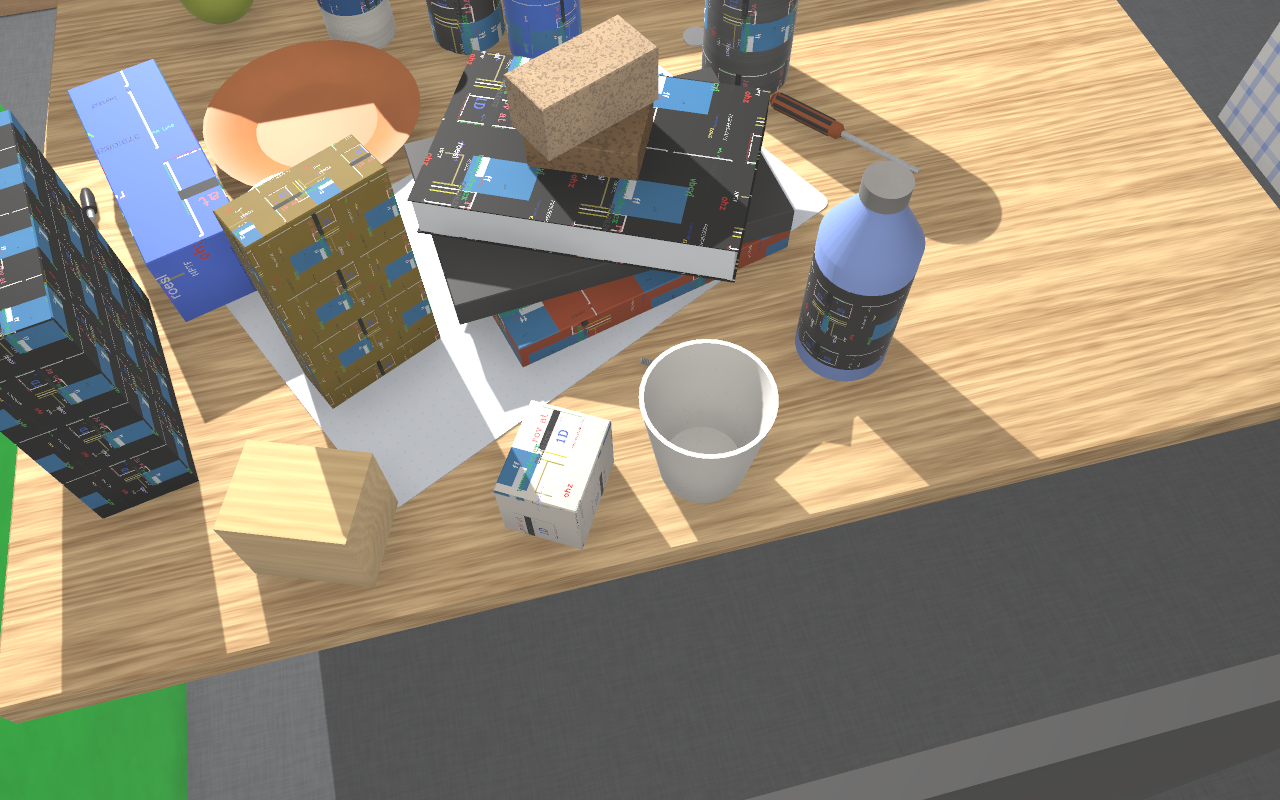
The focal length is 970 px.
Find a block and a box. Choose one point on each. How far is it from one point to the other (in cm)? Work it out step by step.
Block: pixel (308, 513), depth ≈ 56.4 cm
Box: pixel (79, 347), depth ≈ 51.7 cm
Difference across the image ≈ 14.1 cm
Depth difference = 56.4 − 51.7 = 4.7 cm
Total distance = √(difference across the image² + depth difference²) = √(14.1² + 4.7²) = 14.9 cm
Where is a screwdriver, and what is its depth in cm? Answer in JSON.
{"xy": [825, 124], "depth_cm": 80.4}
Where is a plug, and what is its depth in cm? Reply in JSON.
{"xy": [88, 203], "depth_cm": 77.0}
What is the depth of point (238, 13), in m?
0.875
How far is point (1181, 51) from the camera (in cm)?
188.0
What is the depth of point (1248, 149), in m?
1.730
